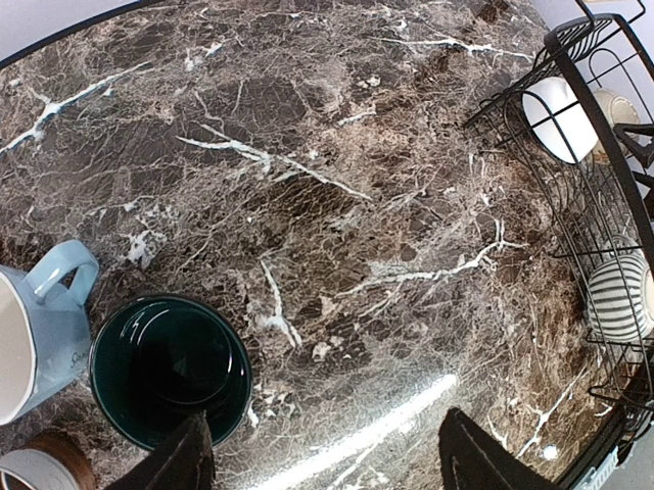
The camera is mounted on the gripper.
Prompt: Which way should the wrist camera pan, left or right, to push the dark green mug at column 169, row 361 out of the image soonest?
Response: right

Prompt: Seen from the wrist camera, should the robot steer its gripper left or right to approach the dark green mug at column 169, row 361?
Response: left

